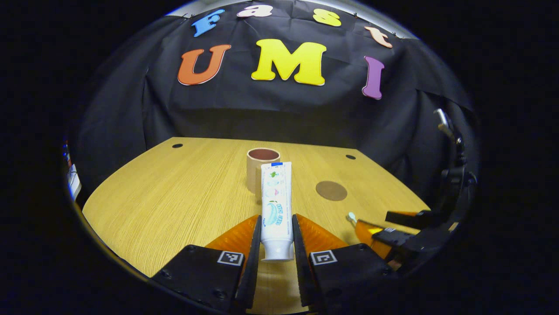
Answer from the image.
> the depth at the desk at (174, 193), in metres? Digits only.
0.256
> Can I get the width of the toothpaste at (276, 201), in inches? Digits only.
1.2
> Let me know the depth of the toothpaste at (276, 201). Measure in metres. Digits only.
0.140
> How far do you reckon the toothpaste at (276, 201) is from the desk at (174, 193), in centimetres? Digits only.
27.0
